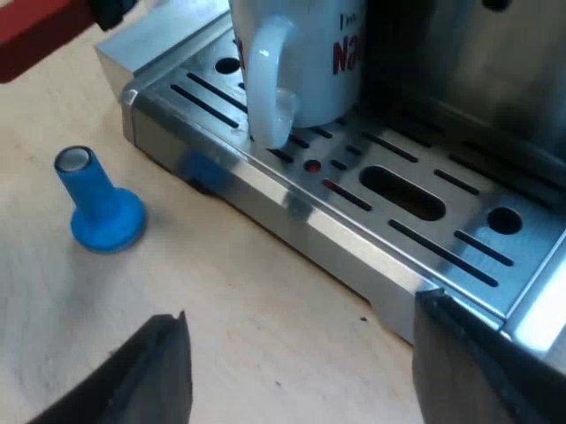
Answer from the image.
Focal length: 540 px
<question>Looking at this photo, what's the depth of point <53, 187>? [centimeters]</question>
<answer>41.3 centimeters</answer>
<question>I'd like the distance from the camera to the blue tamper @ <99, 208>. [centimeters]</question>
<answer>35.4 centimeters</answer>
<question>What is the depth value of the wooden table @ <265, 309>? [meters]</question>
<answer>0.341 meters</answer>
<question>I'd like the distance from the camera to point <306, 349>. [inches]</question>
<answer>12.8 inches</answer>
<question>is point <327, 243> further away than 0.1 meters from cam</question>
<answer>yes</answer>
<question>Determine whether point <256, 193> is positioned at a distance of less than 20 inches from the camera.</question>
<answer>yes</answer>
